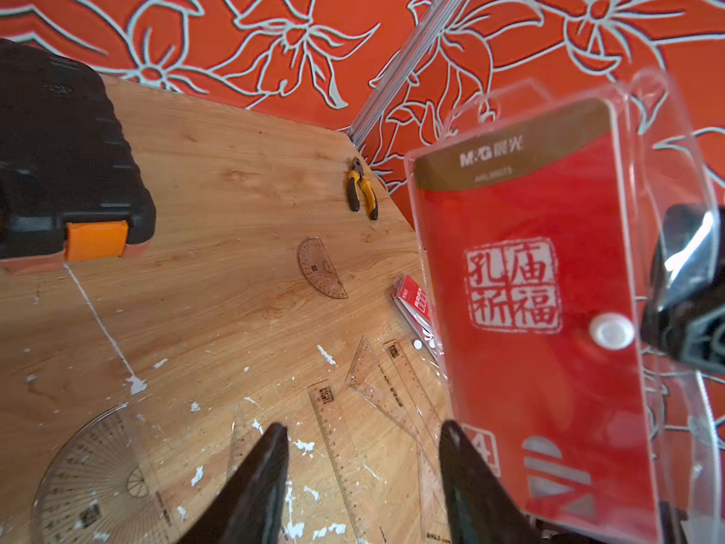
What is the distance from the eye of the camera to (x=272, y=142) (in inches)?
20.22

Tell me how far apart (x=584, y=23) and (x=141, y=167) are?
700mm

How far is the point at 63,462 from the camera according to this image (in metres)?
0.187

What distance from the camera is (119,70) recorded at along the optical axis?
0.386 metres

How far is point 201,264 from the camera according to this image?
0.314 m

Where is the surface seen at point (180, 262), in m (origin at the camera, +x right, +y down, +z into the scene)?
(-0.179, -0.009, 0.300)

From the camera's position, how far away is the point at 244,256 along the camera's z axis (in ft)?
1.155

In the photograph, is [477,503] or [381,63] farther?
[381,63]

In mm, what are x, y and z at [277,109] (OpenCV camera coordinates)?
(-165, -296, 584)

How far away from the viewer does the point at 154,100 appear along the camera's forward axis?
1.280 feet

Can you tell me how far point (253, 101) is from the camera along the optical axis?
1.782 feet

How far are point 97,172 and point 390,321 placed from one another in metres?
0.358

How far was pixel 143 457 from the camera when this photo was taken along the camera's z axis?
0.689 feet

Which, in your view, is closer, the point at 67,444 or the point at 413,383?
the point at 67,444

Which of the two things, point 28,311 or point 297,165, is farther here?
point 297,165

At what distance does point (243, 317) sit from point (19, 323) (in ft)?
0.499

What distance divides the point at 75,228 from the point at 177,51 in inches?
13.03
